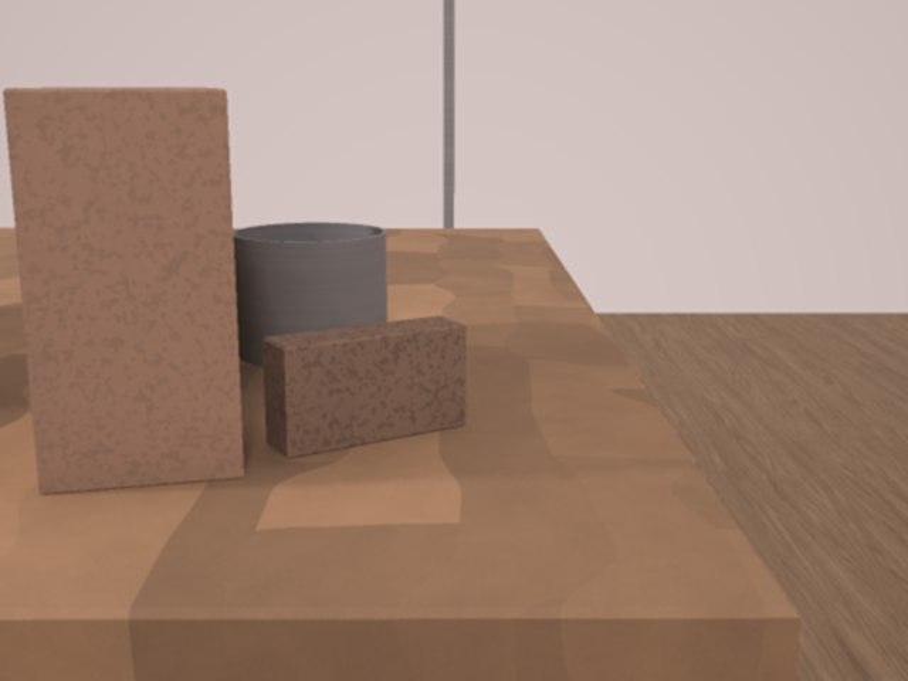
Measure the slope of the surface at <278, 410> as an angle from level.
90°.

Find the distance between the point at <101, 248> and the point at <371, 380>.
10 cm.

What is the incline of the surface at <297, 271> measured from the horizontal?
90°.

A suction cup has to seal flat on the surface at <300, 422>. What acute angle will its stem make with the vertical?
90°.

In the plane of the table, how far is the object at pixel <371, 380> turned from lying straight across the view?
32°.

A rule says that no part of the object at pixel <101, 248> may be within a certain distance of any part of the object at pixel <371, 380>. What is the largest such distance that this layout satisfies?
1 cm.

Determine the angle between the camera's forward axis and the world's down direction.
77°.

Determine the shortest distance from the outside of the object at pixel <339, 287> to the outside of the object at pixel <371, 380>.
8 cm.

